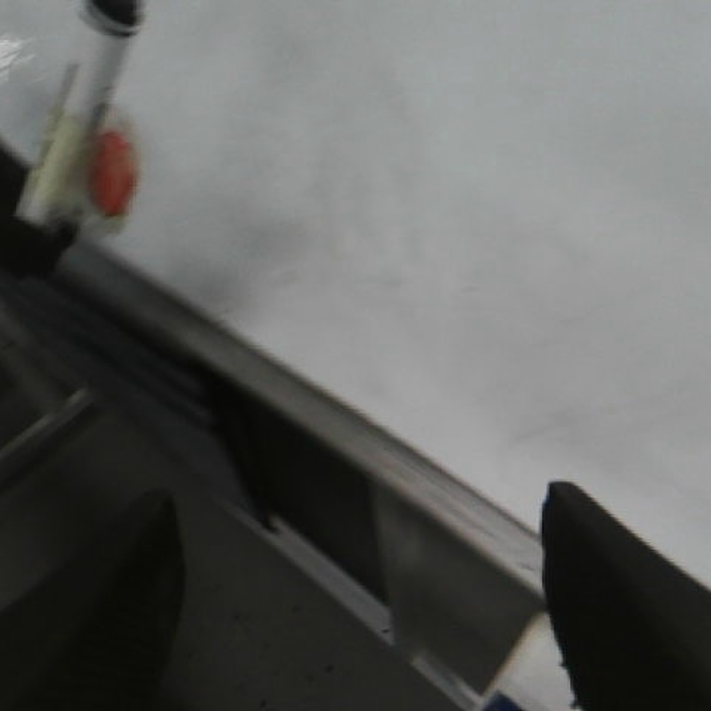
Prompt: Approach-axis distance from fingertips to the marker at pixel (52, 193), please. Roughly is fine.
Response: 15 cm.

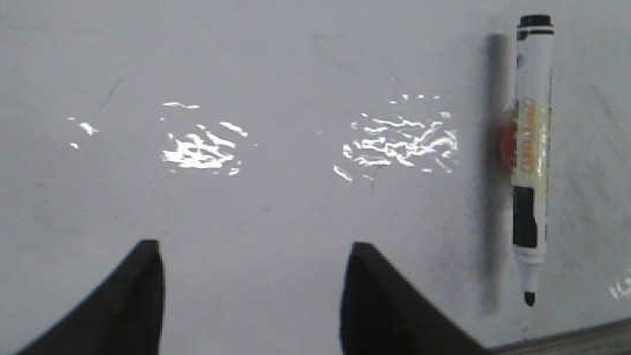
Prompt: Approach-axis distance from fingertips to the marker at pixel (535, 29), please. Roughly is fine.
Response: 17 cm.

